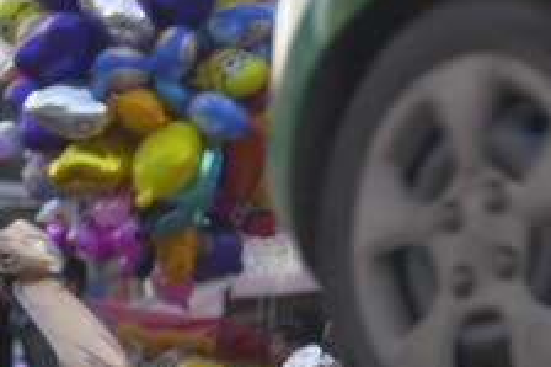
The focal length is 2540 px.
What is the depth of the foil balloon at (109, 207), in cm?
1645.3
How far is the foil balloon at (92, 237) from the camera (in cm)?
1667.2
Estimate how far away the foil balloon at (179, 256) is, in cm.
1715.6
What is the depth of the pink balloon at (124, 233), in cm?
1653.1
